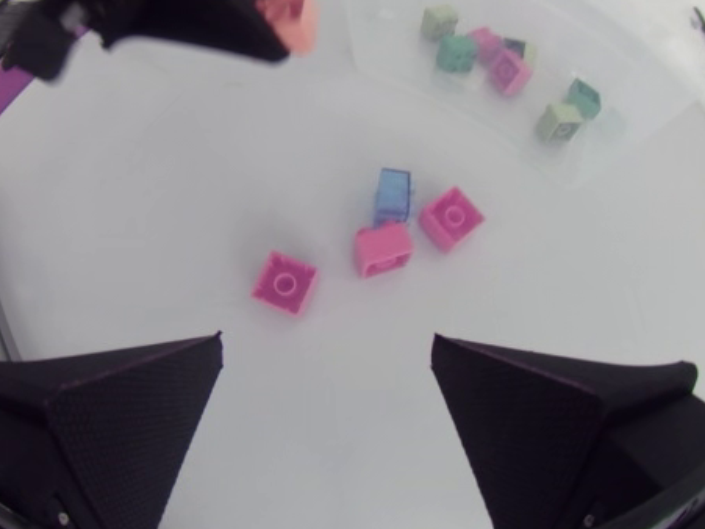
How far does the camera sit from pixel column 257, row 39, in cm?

11.3 centimeters

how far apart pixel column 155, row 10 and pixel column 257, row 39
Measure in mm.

43 millimeters

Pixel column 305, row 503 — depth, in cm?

18.6 centimeters

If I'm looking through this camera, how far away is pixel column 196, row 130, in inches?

10.5 inches

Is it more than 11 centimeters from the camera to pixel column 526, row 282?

yes

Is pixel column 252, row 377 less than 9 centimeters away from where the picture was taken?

no

